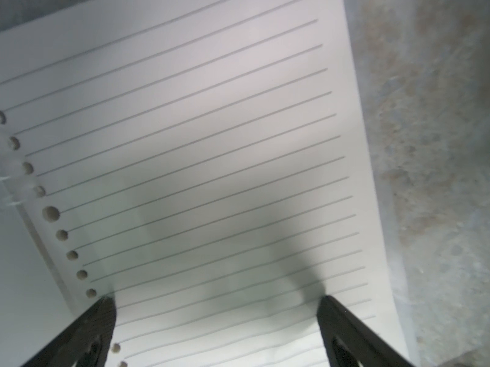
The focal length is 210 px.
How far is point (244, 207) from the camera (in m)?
0.097
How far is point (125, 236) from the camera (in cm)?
10.2
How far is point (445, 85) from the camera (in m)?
0.085
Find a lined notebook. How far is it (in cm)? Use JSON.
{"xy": [180, 113], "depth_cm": 8.8}
